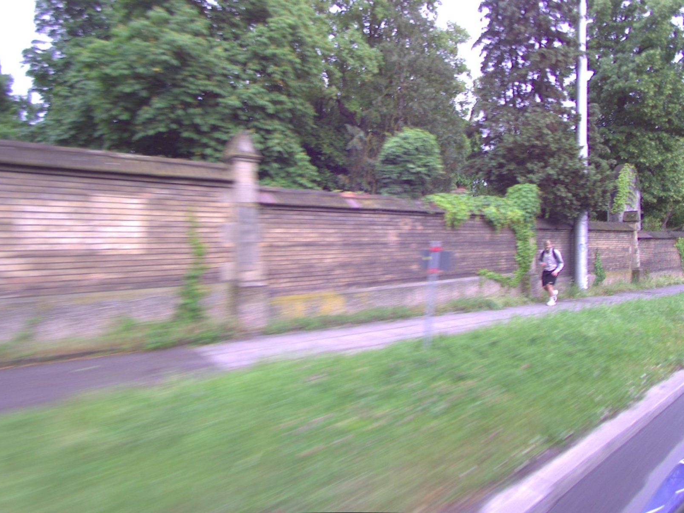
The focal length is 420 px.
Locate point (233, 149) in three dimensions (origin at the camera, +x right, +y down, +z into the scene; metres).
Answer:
(-1.74, -1.67, 6.87)

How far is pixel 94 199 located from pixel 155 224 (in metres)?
0.82

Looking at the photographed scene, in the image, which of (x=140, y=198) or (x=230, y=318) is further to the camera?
(x=230, y=318)

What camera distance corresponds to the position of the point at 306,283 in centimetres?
779

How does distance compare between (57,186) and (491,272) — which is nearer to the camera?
(57,186)

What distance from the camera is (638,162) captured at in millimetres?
19493

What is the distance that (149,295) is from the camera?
6.15m

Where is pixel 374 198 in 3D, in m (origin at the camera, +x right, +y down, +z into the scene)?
(0.68, -1.17, 8.89)

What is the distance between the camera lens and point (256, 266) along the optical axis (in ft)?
22.8

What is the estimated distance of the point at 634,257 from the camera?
689 inches

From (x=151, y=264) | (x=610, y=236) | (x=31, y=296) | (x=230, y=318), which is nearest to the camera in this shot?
(x=31, y=296)

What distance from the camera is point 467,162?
618 inches

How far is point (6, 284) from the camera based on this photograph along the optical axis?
5.24m

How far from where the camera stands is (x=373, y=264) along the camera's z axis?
28.8ft

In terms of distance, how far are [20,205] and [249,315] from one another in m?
3.25

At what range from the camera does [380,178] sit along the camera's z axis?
976 cm

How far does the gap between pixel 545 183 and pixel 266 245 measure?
941 cm

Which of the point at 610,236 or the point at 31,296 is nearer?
the point at 31,296

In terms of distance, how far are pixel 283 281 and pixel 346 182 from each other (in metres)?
15.0

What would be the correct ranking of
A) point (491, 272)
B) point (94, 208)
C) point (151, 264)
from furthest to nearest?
point (491, 272) → point (151, 264) → point (94, 208)

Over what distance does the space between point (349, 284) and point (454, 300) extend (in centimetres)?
298

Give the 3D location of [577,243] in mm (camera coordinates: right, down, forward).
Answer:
(7859, -433, 13923)

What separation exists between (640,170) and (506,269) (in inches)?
462
